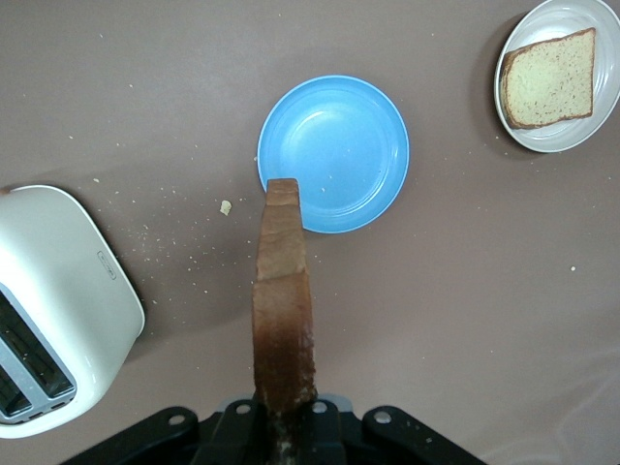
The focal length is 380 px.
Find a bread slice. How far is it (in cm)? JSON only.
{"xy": [545, 81], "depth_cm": 49.7}
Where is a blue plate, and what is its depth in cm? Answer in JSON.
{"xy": [334, 135], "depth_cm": 48.5}
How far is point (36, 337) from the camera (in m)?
0.358
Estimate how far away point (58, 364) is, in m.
0.350
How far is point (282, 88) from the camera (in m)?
0.466
